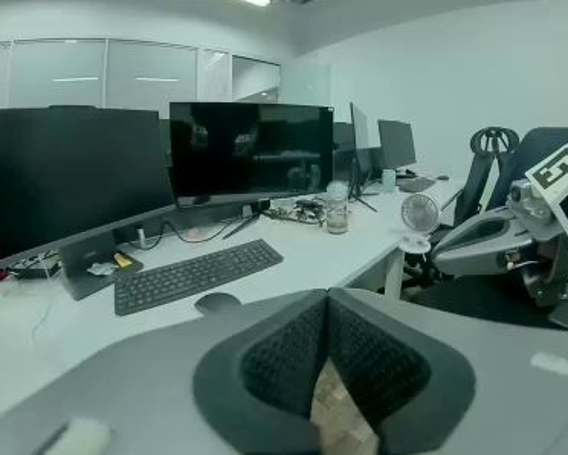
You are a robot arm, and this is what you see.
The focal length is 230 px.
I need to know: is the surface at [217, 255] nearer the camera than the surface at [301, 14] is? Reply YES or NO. YES
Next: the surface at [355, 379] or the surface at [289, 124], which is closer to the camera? the surface at [355, 379]
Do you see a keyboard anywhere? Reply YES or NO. YES
